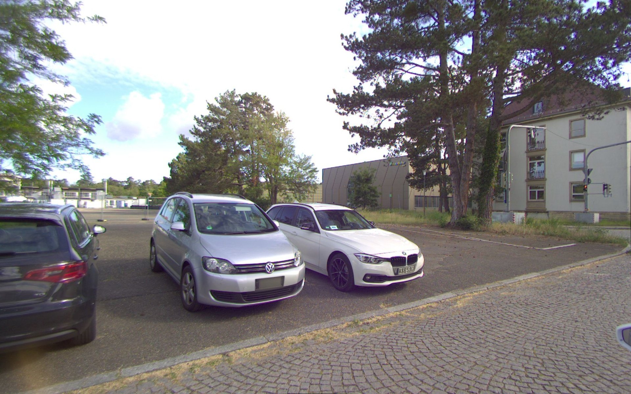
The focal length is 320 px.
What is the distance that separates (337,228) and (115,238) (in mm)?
8030

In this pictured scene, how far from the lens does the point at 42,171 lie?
31.8 ft

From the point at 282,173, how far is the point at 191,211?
41240mm

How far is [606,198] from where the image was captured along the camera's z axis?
34414 mm

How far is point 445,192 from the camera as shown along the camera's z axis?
47.6 meters

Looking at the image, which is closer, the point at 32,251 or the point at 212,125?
the point at 32,251

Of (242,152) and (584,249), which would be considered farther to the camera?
(242,152)

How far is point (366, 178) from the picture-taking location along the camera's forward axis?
1900 inches

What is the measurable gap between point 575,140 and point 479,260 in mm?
38535

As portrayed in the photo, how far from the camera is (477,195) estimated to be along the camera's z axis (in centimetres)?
1846

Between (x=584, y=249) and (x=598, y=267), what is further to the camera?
(x=584, y=249)

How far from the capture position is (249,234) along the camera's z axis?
4.95 m

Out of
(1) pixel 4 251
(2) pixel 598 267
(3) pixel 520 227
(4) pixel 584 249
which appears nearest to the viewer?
(1) pixel 4 251

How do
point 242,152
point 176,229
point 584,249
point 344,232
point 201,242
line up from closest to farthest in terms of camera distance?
point 201,242 → point 176,229 → point 344,232 → point 584,249 → point 242,152

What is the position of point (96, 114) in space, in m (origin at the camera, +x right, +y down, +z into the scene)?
(-6.62, -2.45, 9.69)

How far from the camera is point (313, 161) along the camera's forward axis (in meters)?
44.4

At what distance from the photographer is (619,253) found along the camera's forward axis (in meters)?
10.4

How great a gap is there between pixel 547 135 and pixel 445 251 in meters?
38.9

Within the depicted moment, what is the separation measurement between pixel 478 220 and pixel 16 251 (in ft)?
63.4

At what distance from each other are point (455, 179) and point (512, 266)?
11260 millimetres

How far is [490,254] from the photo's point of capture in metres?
9.40

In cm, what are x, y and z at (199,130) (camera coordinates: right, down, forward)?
(-1790, -1000, 4882)

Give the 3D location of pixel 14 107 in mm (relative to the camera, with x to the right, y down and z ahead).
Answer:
(-6819, -1983, 7286)
